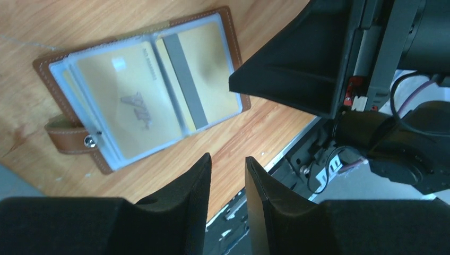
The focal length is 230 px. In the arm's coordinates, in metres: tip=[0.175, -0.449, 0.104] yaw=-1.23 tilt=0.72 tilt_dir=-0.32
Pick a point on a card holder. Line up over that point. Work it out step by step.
Card holder: pixel (136, 85)
Where the gripper would land: (190, 125)
Gap right in the picture ≈ -0.043 m
Gap up in the picture ≈ 0.040 m
Picture right, in the arm's axes = (cos(yaw), sin(yaw)) = (cos(-1.23), sin(-1.23)) = (0.334, -0.942)
Picture up, in the arm's axes = (-sin(yaw), cos(yaw)) = (0.942, 0.334)
Move = gap right * picture right + gap up * picture up = -0.043 * (0.334, -0.942) + 0.040 * (0.942, 0.334) = (0.023, 0.054) m
Target = tip + move = (0.175, -0.449) + (0.023, 0.054) = (0.198, -0.395) m
Distance to move = sqrt(0.023^2 + 0.054^2) = 0.059 m
Lined up before the move (within 0.02 m)? 0.059 >= 0.02, so no
